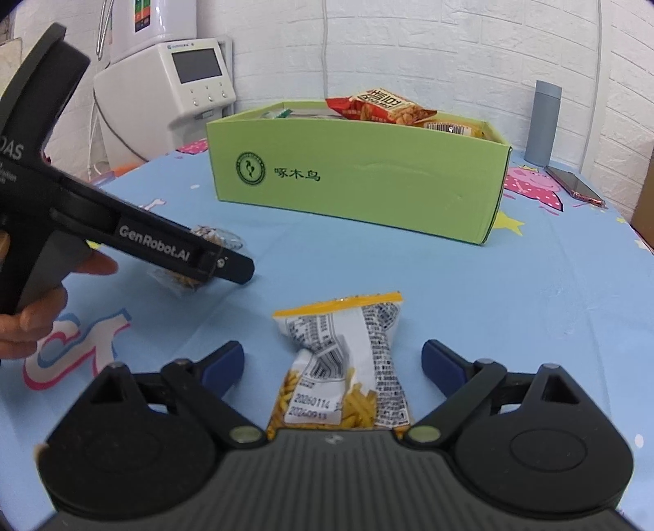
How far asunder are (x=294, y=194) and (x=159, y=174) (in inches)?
12.05

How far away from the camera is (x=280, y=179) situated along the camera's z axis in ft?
0.909

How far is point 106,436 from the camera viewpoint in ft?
0.136

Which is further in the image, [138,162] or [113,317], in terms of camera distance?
[138,162]

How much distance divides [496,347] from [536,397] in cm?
10.9

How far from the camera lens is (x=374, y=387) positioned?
11.5 cm

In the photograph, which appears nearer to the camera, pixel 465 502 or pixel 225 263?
pixel 465 502

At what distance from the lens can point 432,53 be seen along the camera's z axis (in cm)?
54.6

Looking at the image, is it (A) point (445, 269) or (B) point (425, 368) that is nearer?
(B) point (425, 368)

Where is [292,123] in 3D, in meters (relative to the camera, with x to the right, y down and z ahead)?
(-0.039, -0.128, 0.239)

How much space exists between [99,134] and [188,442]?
3.985ft

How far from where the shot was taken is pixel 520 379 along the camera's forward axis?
79mm

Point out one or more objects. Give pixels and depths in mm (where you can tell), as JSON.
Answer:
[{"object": "screen", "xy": [198, 66], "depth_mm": 612}, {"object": "grey bottle", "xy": [546, 123], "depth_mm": 459}, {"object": "yellow-and-white snack packet", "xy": [348, 368], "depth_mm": 117}, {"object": "cake", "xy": [213, 236]}, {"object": "phone", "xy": [574, 184], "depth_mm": 412}]

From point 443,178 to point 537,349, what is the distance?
0.477 feet

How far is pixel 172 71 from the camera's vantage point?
548 millimetres

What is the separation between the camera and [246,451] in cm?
4.9

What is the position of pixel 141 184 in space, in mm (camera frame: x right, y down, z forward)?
(-306, -135, 392)

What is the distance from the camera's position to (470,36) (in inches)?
19.07
